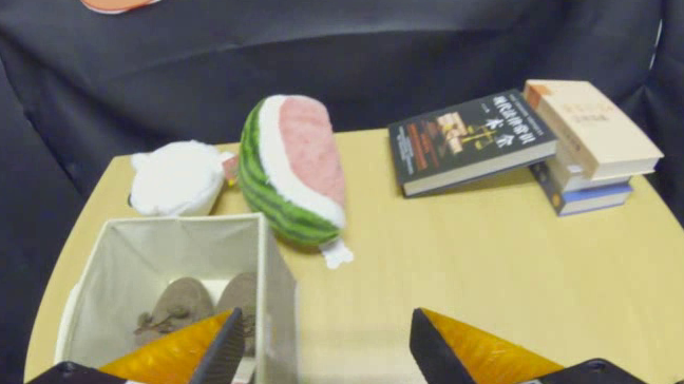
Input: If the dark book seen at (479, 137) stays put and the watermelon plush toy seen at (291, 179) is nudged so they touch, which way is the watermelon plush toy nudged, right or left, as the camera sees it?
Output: Right.
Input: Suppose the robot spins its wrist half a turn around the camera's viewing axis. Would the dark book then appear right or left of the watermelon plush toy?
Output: Left.
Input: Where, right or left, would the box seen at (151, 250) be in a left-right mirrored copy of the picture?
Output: Right.
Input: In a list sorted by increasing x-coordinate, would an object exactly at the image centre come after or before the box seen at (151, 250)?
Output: After.
